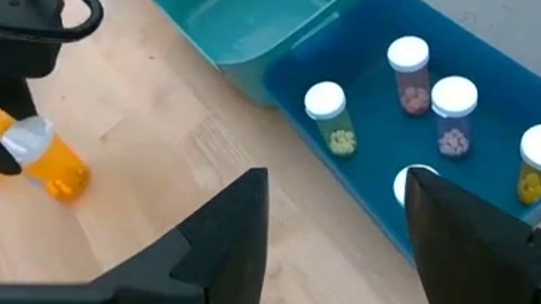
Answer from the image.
The width of the white cap at pixel (454,91) is 2.5 cm.
Looking through the camera, the bottle at pixel (325,100) is about 31.1 cm away.
distance from the white cap at pixel (454,91) to the bottle at pixel (325,100) is roughly 8.0 cm
